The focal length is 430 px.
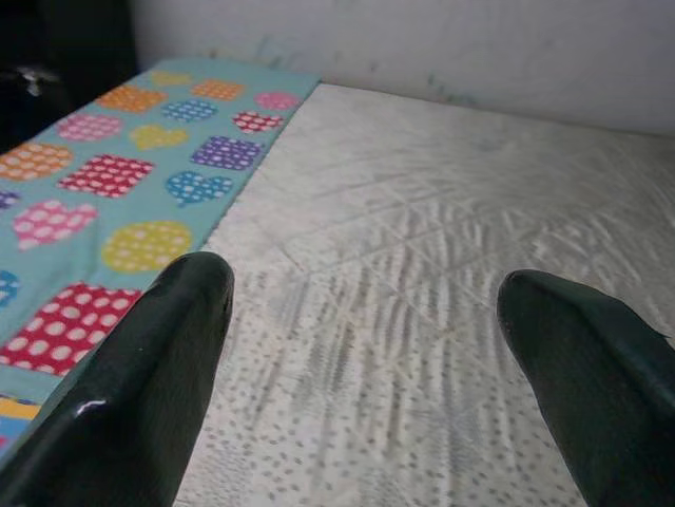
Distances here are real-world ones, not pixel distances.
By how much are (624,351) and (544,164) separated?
3.730 ft

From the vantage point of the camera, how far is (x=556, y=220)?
86.9cm

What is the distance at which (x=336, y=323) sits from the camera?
1.923ft

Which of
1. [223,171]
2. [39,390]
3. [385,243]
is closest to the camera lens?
[39,390]

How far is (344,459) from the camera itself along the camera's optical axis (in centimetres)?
44.4

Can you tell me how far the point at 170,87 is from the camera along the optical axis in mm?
1149

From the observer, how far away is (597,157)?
3.747ft

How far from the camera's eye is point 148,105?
1.049m

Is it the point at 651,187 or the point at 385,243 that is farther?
the point at 651,187

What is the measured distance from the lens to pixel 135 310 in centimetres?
7.3

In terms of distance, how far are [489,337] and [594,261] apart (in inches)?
12.67

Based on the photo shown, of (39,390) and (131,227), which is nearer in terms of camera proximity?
(39,390)

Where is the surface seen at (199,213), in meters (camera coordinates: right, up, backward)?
(-0.244, 0.072, -0.749)

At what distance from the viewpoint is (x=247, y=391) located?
1.624 feet

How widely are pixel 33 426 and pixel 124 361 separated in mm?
13

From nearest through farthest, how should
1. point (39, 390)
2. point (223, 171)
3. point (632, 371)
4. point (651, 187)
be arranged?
point (632, 371) → point (39, 390) → point (223, 171) → point (651, 187)

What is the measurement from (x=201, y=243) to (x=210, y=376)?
631 mm

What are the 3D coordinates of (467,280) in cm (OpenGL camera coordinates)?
(20.0, -3.9, -68.7)

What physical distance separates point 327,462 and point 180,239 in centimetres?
42.1

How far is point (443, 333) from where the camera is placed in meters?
0.594

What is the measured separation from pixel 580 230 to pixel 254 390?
70.1cm

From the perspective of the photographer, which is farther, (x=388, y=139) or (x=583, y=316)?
(x=388, y=139)

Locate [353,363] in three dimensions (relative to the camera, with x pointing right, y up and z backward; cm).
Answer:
(1.6, -13.4, -53.8)
